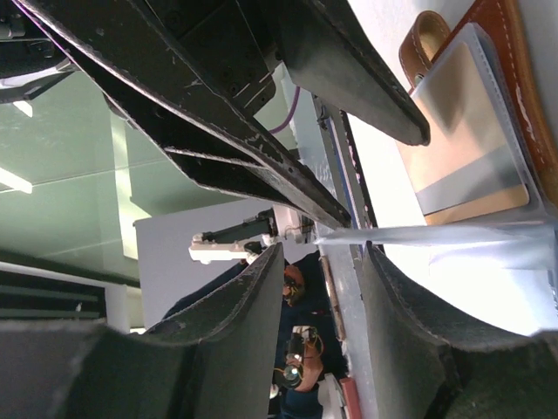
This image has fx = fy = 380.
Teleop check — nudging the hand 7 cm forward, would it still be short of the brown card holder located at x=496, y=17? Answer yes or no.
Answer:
no
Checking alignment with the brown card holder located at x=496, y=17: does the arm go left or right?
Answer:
right
